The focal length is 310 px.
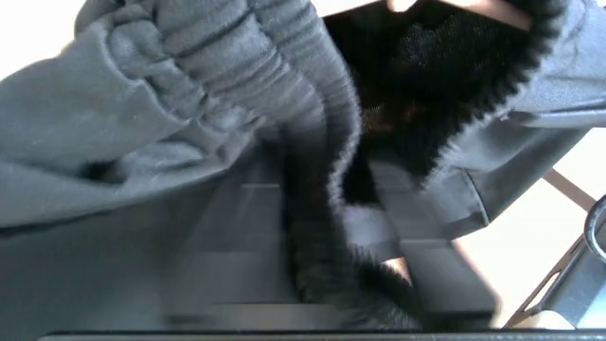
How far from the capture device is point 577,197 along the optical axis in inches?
53.54

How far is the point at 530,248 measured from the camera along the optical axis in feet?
4.240

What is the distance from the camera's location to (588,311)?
0.346 metres

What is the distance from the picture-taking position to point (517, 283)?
4.035ft

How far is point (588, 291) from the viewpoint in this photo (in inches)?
13.96

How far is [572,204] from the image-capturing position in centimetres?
138.6

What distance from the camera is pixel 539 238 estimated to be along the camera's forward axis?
131.4cm
